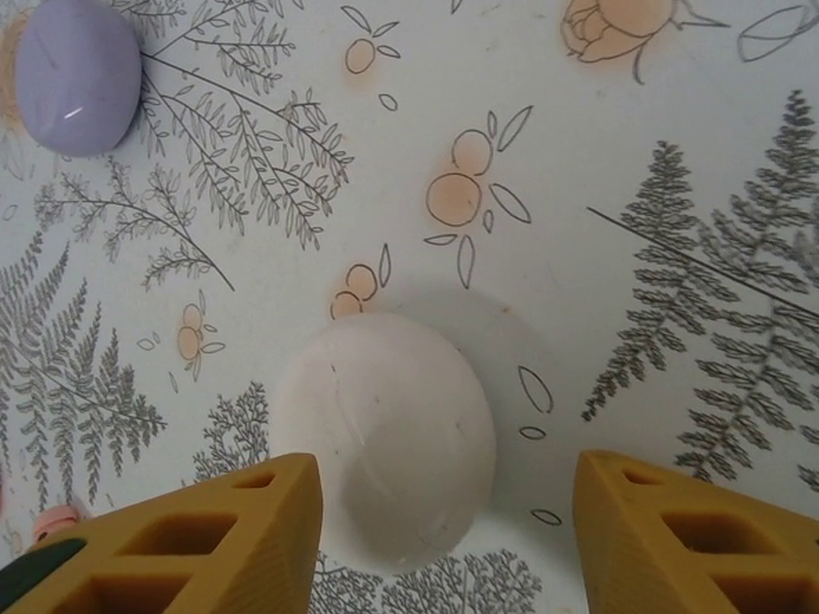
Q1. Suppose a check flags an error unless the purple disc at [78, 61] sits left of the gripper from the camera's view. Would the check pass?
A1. yes

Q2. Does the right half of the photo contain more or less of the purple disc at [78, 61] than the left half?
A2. less

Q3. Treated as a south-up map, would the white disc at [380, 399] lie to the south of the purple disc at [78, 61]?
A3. no

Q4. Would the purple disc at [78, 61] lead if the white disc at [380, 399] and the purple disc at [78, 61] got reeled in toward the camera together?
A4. no

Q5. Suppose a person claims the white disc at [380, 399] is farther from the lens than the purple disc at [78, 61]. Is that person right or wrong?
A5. wrong

